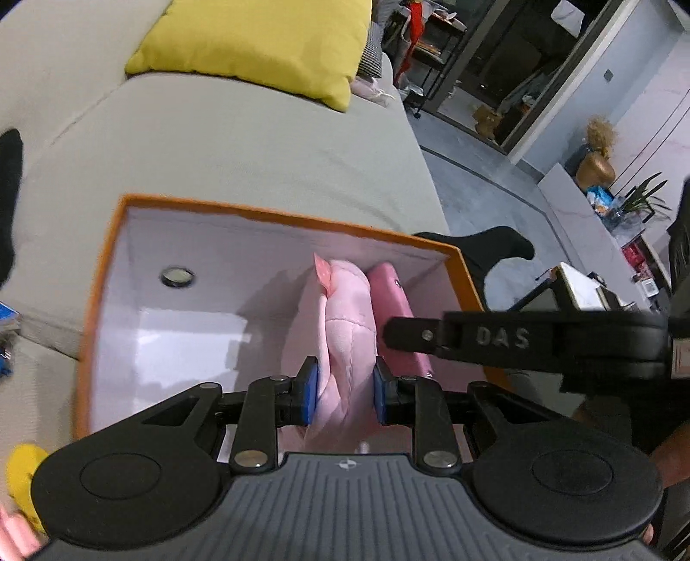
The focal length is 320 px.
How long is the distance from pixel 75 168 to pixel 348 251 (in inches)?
13.42

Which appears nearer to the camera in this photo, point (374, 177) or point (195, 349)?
point (195, 349)

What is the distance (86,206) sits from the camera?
0.243m

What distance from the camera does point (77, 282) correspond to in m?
0.202

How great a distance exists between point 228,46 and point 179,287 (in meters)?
0.503

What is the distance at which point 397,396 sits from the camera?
0.341 feet

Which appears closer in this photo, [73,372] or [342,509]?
[342,509]

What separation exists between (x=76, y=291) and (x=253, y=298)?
0.154m

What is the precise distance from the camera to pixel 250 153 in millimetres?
370

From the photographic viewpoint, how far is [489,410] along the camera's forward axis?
3.08 inches

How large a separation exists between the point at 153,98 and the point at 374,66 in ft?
1.720

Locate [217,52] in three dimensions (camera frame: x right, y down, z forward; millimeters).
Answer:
(-229, -420, 442)

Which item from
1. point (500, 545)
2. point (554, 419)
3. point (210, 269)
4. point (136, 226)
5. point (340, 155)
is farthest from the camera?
point (340, 155)

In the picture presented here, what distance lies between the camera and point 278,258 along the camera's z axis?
7.96 inches

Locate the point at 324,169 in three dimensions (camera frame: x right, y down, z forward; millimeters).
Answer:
(-26, -153, 406)

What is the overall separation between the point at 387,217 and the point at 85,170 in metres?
0.379

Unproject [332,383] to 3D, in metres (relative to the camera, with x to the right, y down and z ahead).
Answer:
(-0.005, 0.041, 0.134)

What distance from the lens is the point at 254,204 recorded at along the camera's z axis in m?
0.322

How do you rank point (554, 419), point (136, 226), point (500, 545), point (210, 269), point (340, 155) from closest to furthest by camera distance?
point (500, 545) < point (554, 419) < point (136, 226) < point (210, 269) < point (340, 155)

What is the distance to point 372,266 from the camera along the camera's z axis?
0.223 m

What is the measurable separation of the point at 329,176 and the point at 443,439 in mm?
381

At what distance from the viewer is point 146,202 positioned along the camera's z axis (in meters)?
0.137

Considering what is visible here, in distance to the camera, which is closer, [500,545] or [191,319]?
[500,545]
